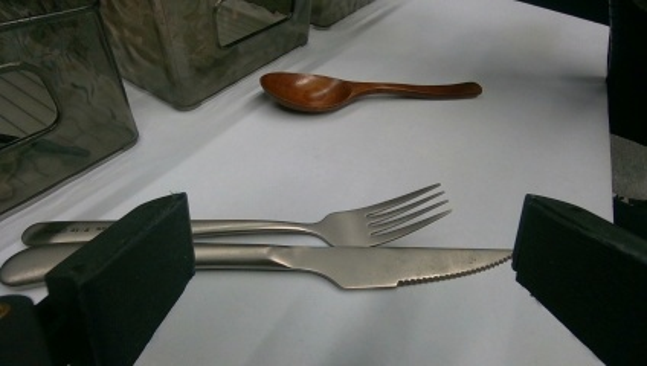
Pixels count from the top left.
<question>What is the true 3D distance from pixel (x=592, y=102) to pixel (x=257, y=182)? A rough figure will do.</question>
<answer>309mm</answer>
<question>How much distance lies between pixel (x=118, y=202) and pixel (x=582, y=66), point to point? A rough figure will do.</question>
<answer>436mm</answer>
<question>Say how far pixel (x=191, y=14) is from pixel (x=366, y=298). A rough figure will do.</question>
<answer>178mm</answer>
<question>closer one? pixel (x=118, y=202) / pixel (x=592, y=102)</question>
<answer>pixel (x=118, y=202)</answer>
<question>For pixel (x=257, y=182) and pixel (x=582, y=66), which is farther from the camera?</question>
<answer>pixel (x=582, y=66)</answer>
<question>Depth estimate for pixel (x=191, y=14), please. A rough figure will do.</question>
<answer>186mm</answer>
